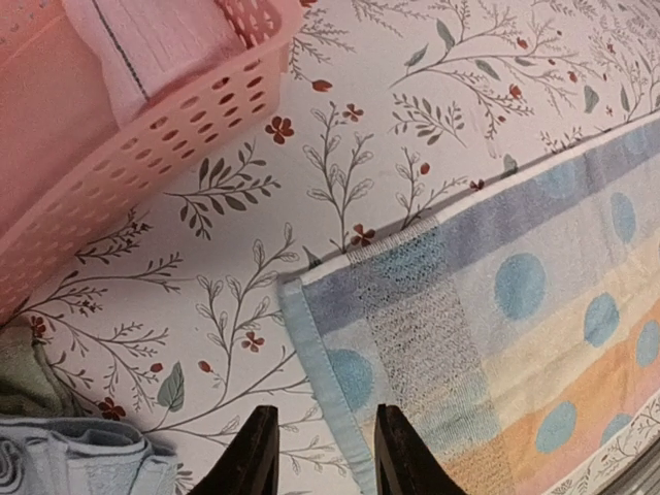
### Give me the range from the camera to point (57, 372). Roughly is fine.
176 mm

### From this vantage point, how far off is point (43, 336)? Roughly is fine.
177 mm

### At what distance from the camera does point (352, 321) appear? Roughly is fine.
197 mm

### So how far away from us is point (129, 359) in this picture? Roughly is fine.
183 mm

### is the camera less than 100 mm away from point (527, 419)
nope

### Distance from point (43, 336) to point (57, 372)? Roughly is fine.
26 mm

### Checking: how far is point (169, 356) from point (527, 419)? Roughly is fine.
247 mm

